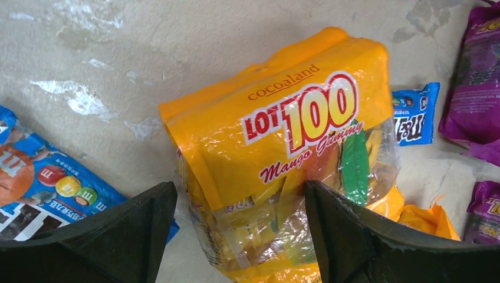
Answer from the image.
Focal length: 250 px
Would translating the gripper in the image's +x direction increase its horizontal distance from the orange candy bag @ x=289, y=125? (yes/no) no
in this photo, which way does the orange candy bag @ x=289, y=125 have to slide to end up at the purple bag @ x=469, y=125: right or left? right
Is the blue packet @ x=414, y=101 beyond a 4.3 in straight-line reach from the fingertips of the gripper? (yes/no) yes
Against the orange candy bag @ x=289, y=125, is the blue packet nearer to or farther from the camera? Reply closer or farther. farther
From the camera's point of view, does the purple bag @ x=469, y=125 need to move closer or farther to get to the orange candy bag @ x=289, y=125? closer
